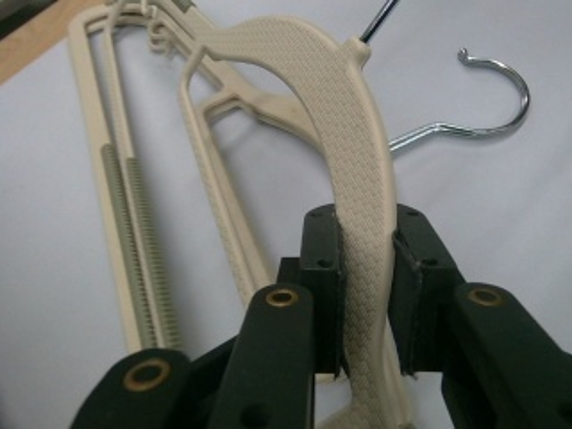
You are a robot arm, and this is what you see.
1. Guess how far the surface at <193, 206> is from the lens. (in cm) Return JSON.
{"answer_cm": 19.8}
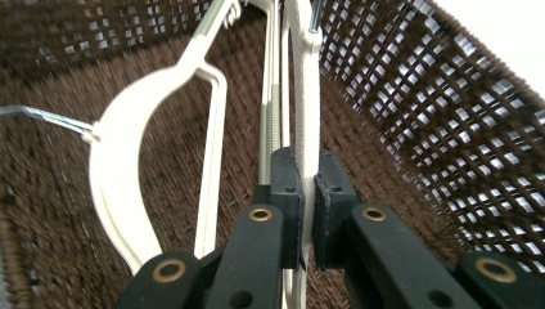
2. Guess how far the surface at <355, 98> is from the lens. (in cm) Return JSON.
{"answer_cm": 26.8}
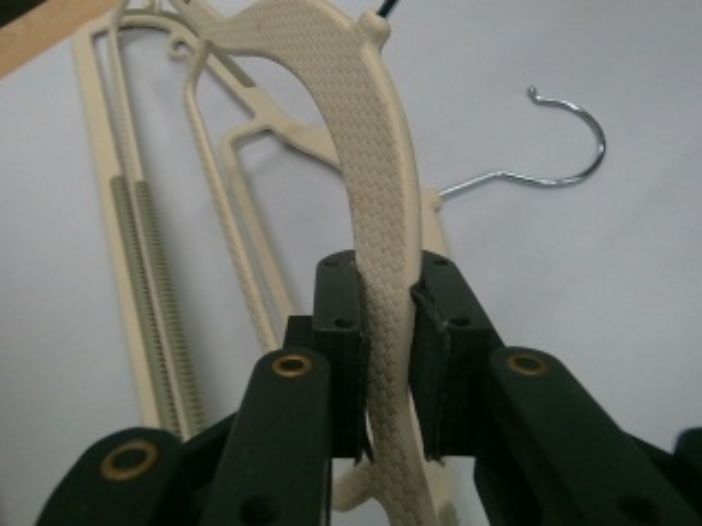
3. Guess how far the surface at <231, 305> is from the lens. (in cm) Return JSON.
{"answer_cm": 18.7}
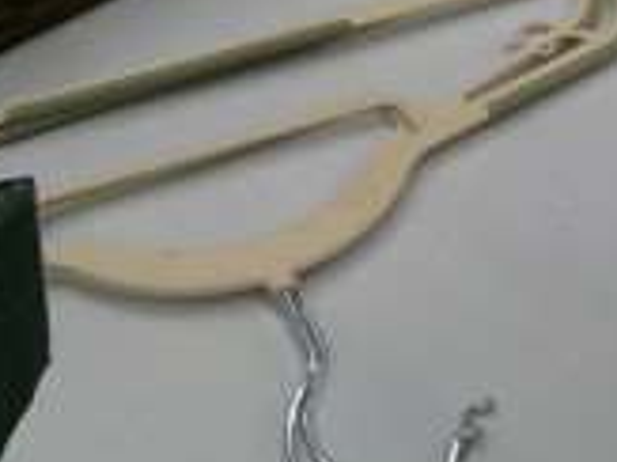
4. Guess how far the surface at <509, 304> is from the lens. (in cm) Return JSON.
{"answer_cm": 26.1}
